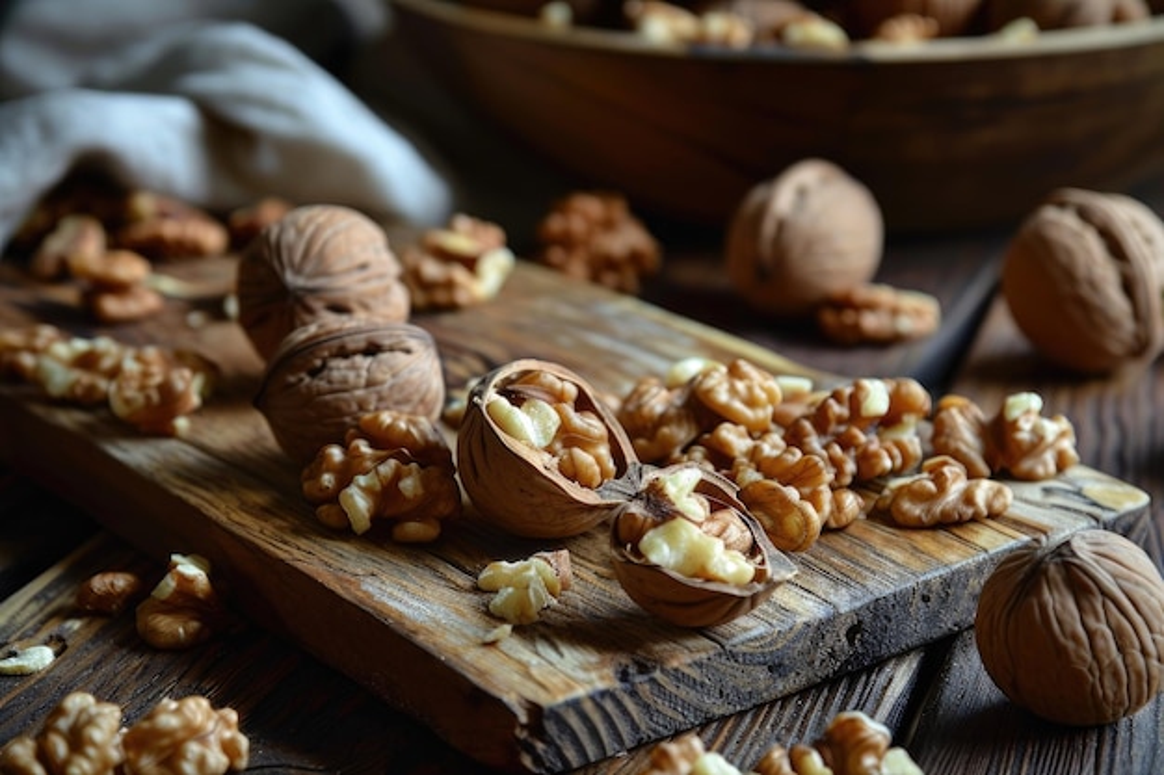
camera depth of the whole walnut seen at (346,380):
50.3cm
sensor-to-light brown nut meat seen at (943,497) distance:
48.4cm
more remote of the surface at (132,551) and the surface at (899,121):
the surface at (899,121)
the walnut on table seen at (385,478) camera range:
47.8cm
